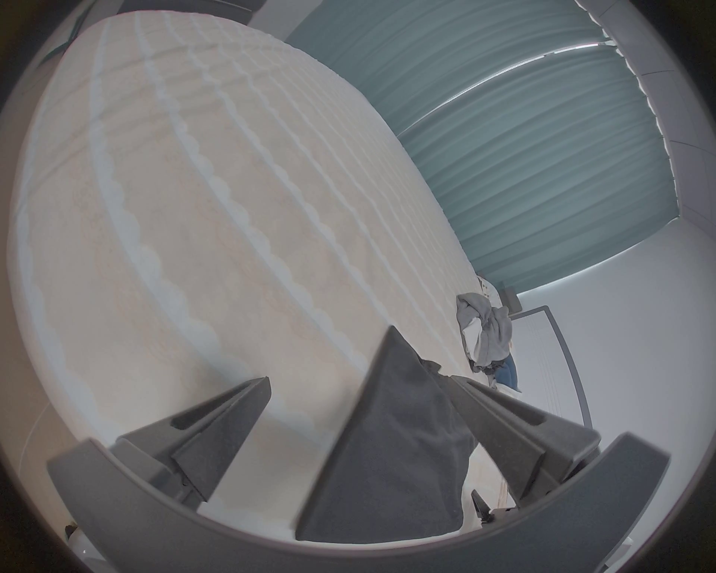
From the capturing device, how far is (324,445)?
12.1cm

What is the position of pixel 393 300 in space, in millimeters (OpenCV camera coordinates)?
(50, 19, 265)

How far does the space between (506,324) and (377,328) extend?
0.496 metres

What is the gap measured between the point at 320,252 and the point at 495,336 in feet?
1.716

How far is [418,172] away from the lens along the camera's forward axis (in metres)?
1.042

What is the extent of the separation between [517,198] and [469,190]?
15.42 inches

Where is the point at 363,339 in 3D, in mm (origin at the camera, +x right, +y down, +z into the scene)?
(6, 54, 195)

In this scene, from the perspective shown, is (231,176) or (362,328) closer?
(231,176)

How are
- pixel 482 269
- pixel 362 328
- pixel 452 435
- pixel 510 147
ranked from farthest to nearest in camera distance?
pixel 482 269 → pixel 510 147 → pixel 452 435 → pixel 362 328

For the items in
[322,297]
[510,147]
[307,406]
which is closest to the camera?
[307,406]

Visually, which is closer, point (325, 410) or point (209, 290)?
point (209, 290)

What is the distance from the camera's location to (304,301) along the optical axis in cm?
15.8

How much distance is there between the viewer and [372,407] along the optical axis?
0.509ft

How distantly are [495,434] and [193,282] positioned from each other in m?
0.167

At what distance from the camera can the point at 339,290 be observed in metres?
0.194

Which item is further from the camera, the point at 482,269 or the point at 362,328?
the point at 482,269

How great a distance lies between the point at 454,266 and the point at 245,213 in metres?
0.726

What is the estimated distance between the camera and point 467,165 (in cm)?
117.9

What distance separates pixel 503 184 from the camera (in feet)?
3.685

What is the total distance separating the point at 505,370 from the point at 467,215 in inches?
49.03

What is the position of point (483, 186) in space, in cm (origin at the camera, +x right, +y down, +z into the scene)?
(95.8, -76.3, 120.3)

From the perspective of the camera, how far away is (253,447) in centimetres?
8.7

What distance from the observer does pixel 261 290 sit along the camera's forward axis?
5.22 inches
